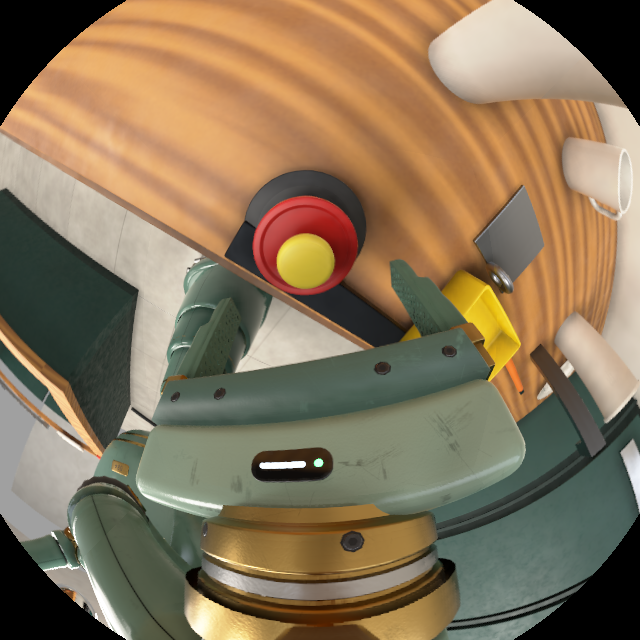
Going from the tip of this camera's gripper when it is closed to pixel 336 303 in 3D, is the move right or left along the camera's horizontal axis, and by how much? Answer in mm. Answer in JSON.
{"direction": "right", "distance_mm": 23}

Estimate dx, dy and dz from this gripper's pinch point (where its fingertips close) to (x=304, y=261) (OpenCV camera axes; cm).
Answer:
(-0.2, -1.3, -2.7)

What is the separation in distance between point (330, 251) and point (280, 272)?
0.031m

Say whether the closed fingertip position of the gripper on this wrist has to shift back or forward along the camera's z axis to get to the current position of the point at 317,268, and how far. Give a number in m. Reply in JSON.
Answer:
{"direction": "back", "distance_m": 0.024}

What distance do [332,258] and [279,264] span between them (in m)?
0.030

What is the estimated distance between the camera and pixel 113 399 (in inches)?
51.88

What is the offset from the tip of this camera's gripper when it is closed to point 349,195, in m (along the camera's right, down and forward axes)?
(0.031, -0.084, 0.016)

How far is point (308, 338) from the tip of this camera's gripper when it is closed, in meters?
1.372

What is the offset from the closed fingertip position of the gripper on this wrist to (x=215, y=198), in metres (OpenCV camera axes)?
(-0.088, -0.089, 0.016)

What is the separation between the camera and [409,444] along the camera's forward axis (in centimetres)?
4.0

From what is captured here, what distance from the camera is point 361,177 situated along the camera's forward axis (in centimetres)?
16.7

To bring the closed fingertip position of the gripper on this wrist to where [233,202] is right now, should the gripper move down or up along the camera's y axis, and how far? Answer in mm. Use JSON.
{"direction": "up", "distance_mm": 85}

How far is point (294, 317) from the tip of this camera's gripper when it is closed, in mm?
1259

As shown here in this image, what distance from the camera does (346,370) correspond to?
0.203 ft

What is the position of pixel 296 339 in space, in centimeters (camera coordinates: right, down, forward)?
(-15.9, 13.2, 151.2)

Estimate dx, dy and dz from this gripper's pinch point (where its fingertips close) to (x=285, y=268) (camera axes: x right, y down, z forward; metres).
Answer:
(-0.013, -0.009, -0.025)

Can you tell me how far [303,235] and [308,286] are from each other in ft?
0.102

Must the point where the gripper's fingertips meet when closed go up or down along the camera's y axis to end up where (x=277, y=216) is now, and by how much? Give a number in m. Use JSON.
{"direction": "up", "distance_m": 0.047}

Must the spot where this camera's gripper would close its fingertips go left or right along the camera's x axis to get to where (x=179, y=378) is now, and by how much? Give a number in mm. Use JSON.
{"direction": "left", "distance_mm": 58}

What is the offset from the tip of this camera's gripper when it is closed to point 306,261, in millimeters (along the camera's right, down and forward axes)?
(-1, -13, -27)
